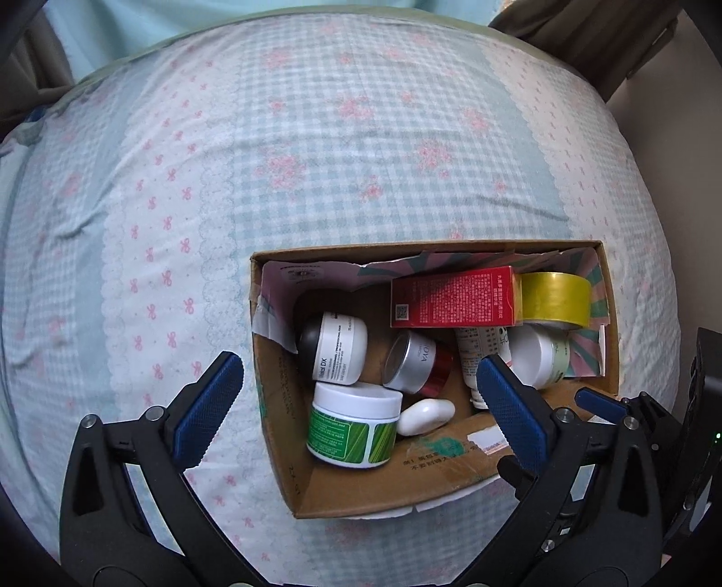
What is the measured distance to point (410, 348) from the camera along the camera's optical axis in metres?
0.201

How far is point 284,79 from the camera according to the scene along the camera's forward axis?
0.930ft

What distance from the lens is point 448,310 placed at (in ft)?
0.634

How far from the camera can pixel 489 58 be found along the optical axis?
35.4cm

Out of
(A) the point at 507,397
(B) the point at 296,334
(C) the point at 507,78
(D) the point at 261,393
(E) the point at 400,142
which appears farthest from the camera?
(C) the point at 507,78

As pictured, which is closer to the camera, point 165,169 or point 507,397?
point 507,397

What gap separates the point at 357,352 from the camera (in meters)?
0.188

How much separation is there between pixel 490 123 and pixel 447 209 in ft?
0.569

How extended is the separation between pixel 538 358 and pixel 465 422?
3.45 inches

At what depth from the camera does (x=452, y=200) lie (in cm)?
28.1

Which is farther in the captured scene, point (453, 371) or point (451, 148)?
point (451, 148)

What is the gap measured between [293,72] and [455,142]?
23.2 centimetres

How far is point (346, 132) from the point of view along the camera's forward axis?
27.8cm

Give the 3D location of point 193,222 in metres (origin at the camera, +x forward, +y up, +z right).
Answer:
(0.237, 0.054, -0.169)

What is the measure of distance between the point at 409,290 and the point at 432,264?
33mm

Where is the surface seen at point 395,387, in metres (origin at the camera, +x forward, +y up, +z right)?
(0.201, -0.086, 0.025)

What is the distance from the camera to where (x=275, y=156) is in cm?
26.2
